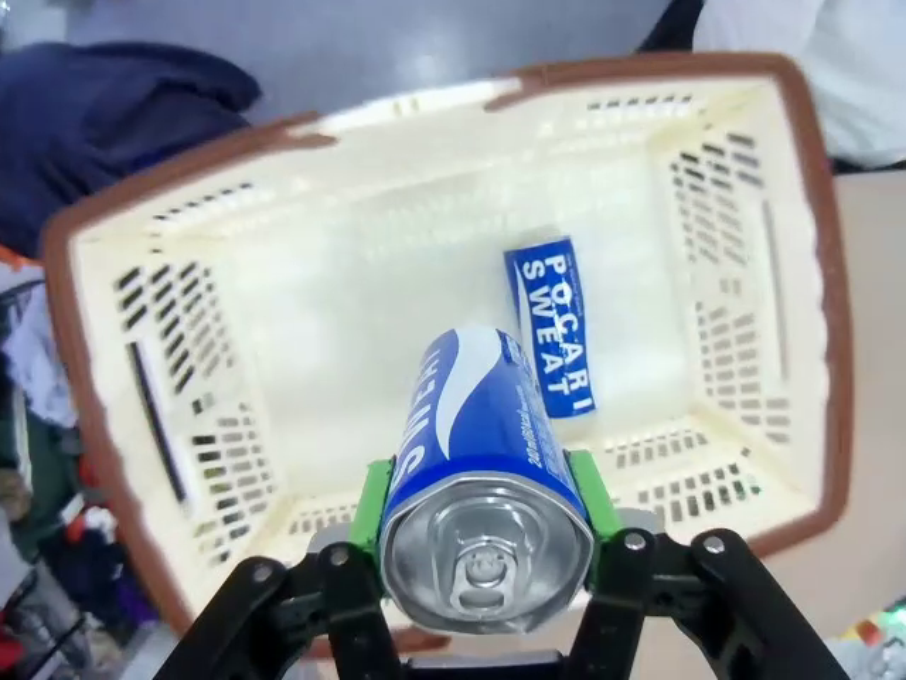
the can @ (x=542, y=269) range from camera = 35.3 cm
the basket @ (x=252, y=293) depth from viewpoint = 39.9 cm
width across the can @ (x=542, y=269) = 4.8 cm
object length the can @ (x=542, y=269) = 12.7 cm
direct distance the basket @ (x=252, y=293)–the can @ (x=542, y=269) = 23.3 cm
